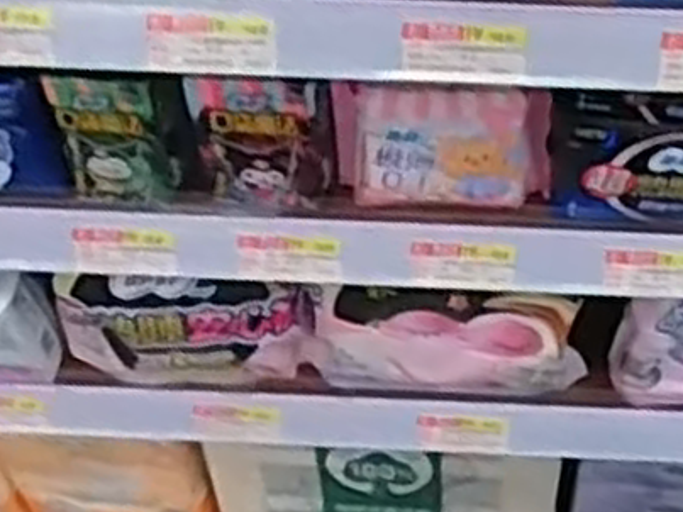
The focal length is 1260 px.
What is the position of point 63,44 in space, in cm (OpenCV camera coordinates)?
(-14.3, -11.0, 67.0)

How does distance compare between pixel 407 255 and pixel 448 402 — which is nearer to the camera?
pixel 407 255

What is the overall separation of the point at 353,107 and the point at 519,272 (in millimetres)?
147

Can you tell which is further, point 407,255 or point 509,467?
point 509,467

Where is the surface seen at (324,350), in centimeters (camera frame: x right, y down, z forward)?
(-1.2, 6.8, 92.1)

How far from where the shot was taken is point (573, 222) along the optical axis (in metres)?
0.75

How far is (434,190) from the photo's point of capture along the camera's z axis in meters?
0.76

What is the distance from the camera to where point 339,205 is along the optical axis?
2.560ft

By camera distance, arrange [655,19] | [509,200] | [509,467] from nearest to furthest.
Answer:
[655,19], [509,200], [509,467]

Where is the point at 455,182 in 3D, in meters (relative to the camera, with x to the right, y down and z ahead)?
(0.068, -0.044, 0.749)

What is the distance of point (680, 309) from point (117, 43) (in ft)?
1.27

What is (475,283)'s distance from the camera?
781 mm

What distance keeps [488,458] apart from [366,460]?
0.325ft

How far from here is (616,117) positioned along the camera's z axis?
0.69m

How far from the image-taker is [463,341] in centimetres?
85.6

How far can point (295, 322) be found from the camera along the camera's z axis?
88.8 centimetres

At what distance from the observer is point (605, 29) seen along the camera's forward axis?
2.028ft

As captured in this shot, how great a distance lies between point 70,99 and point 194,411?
0.32 m

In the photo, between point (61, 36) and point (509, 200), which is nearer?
point (61, 36)

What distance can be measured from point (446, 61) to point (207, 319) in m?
0.31

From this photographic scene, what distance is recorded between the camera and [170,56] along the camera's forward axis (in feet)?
2.18

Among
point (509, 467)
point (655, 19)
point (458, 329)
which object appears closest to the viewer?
point (655, 19)

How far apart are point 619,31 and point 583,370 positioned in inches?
13.97
